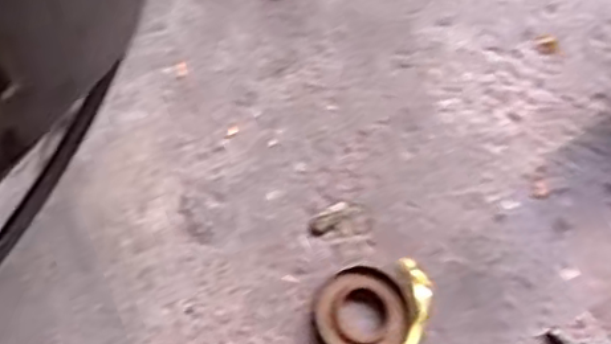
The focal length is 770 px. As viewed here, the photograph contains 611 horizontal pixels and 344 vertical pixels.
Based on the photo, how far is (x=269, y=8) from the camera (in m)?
0.688

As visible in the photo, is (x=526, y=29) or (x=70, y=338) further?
(x=526, y=29)

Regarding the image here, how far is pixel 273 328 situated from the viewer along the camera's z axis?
635mm

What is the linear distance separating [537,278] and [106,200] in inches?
14.18

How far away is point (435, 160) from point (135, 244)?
265mm

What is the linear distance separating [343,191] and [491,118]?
0.487 feet

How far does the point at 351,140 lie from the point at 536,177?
6.28 inches

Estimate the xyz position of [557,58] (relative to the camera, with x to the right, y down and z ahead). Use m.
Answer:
(0.219, -0.102, 0.731)

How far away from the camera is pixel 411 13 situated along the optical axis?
71.0cm

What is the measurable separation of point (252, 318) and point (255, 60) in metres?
0.222

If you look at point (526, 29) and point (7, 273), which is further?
point (526, 29)

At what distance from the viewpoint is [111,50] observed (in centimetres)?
64.9

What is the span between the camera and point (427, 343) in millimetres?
654

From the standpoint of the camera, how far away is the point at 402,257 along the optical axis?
66.4 centimetres

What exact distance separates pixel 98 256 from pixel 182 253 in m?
0.069

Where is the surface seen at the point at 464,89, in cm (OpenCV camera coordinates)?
(13.5, -7.4, 70.6)

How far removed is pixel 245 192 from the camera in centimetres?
65.1

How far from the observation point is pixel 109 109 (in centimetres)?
63.2

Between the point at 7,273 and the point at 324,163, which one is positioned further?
the point at 324,163

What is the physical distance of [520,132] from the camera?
71.4cm

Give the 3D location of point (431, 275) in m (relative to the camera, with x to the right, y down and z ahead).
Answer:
(0.099, 0.084, 0.662)
